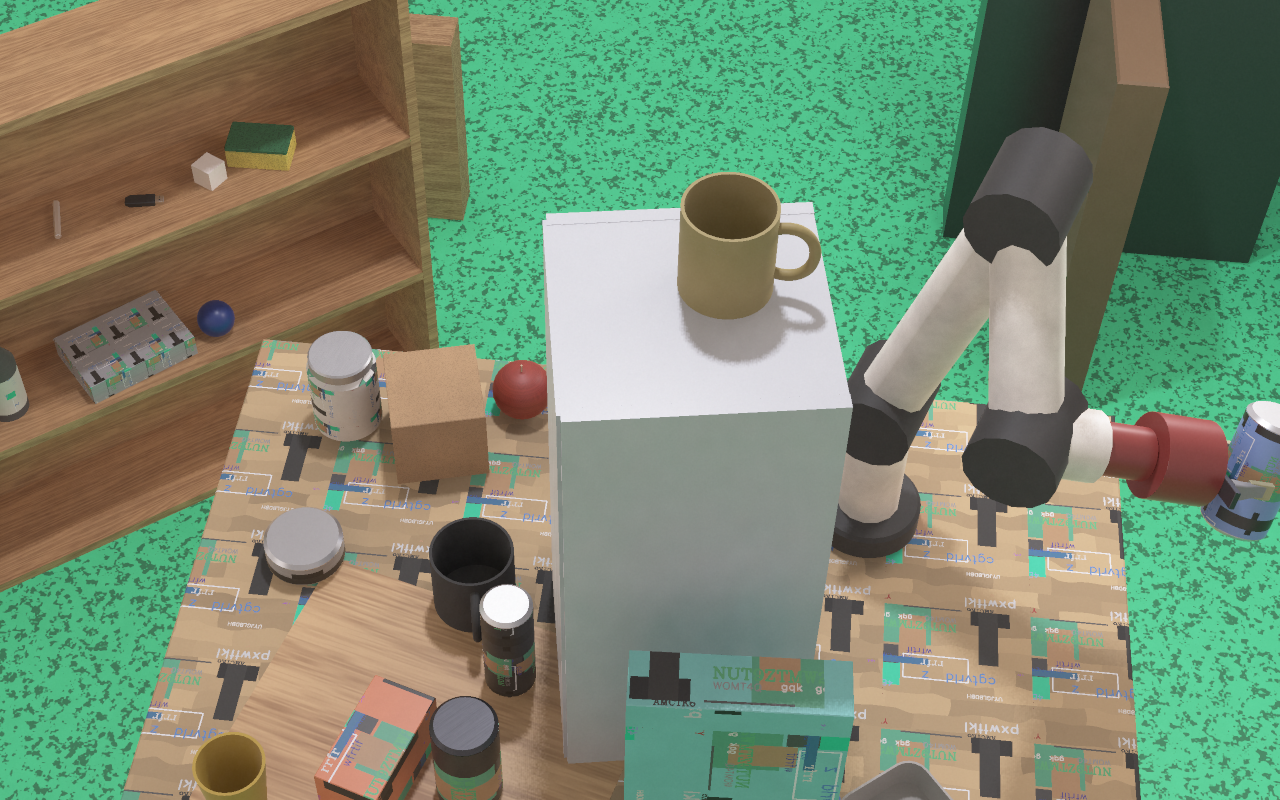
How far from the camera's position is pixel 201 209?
279.9 cm

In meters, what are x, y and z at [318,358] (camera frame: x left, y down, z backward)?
(0.355, -0.046, -2.173)

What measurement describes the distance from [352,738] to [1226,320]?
6.955ft

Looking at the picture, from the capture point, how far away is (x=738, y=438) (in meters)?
1.602

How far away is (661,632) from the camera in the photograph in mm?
1810

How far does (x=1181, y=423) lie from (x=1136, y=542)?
140.6cm

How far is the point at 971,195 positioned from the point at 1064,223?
6.049 ft

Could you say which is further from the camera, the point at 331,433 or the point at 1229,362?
the point at 1229,362

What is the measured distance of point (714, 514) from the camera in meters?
1.678

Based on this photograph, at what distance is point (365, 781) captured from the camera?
1877 mm

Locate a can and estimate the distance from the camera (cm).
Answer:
(466, 750), 184.6 cm

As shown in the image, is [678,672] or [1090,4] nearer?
[678,672]

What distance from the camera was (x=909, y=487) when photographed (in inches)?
85.39

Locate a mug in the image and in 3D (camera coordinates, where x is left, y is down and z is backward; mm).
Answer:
(468, 563), at (185, 177, -2125)

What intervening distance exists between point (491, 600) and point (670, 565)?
0.278m

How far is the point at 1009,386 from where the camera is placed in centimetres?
176.5

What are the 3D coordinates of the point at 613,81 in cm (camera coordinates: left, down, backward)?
(5.2, -63.0, -388.8)

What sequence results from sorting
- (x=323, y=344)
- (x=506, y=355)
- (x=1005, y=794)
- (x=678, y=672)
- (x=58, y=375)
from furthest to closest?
(x=506, y=355) → (x=58, y=375) → (x=323, y=344) → (x=1005, y=794) → (x=678, y=672)

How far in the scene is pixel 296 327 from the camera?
119.86 inches
